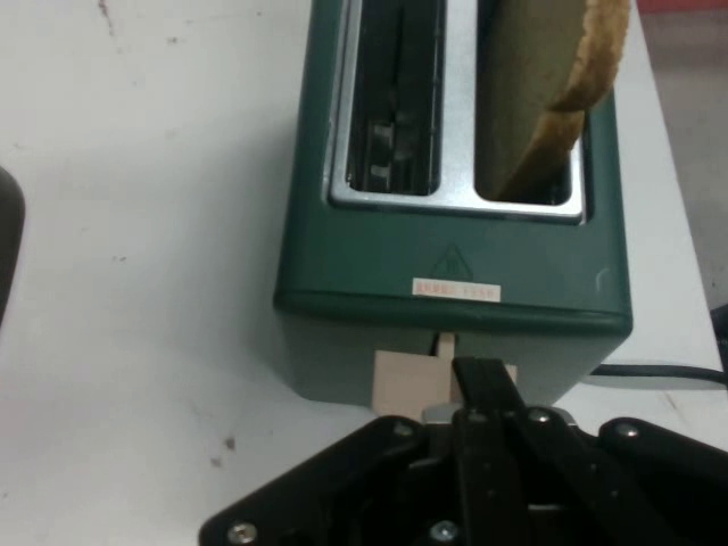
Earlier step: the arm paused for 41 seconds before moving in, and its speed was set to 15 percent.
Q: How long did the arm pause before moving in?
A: The arm paused for 41 seconds.
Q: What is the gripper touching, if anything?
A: It seems to be touching the beige lever on the front of the toaster.
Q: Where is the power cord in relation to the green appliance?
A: The black cord is next to the green appliance, on its right side.
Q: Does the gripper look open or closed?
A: It looks closed.
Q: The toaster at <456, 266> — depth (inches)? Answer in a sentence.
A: The estimated depth of the toaster at <456, 266> from the camera is 9.8 inches.
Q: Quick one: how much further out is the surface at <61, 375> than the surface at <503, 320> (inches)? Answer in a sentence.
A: Measured from the camera, the surface at <61, 375> sits behind the surface at <503, 320> by 6.0 inches.
